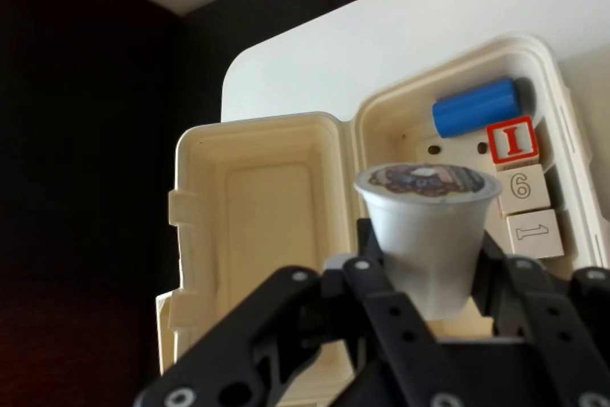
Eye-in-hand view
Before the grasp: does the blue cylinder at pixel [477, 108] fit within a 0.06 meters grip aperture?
Yep
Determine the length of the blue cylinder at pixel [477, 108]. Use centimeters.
Roughly 6.3 centimeters
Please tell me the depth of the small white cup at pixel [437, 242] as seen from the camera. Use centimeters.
Roughly 13.2 centimeters
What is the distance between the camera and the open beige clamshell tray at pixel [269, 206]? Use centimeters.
Roughly 37.2 centimeters
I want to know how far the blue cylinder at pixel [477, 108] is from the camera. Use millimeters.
Roughly 313 millimeters
